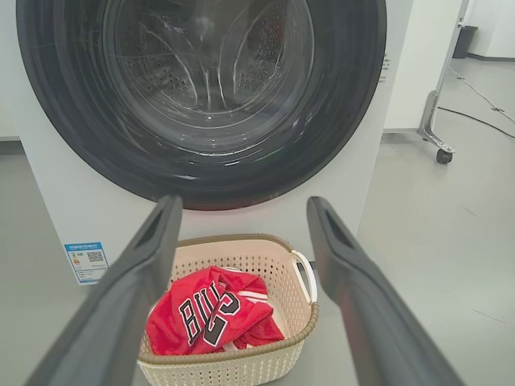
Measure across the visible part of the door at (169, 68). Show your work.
Physical size ≈ 44.2 cm
Opposite edges: (25, 68), (380, 68)
Size in pixels = 380 - 25 = 355 px
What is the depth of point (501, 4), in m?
2.646
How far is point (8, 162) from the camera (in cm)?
106.9
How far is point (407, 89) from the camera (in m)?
1.112
